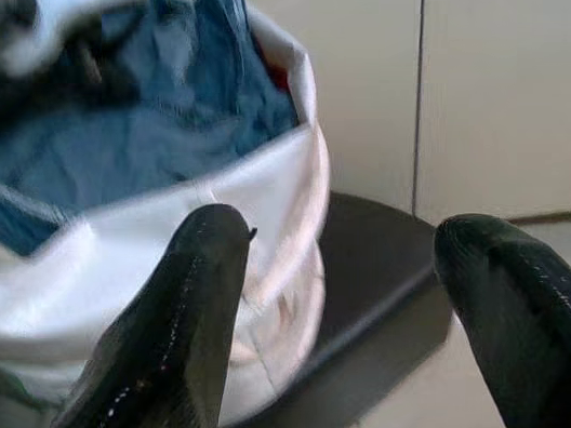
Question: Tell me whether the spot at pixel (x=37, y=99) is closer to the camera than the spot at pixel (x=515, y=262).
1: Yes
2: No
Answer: 2

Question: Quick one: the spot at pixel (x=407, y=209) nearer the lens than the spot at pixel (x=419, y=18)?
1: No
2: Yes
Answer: 1

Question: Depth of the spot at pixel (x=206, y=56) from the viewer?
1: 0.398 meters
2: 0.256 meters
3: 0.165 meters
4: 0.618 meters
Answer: 1

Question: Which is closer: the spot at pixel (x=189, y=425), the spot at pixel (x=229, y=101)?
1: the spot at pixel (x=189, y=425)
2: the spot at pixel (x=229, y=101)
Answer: 1

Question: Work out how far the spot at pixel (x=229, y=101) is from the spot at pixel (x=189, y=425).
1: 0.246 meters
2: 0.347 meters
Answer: 2

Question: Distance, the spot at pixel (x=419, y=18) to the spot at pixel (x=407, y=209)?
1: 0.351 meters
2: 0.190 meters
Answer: 1

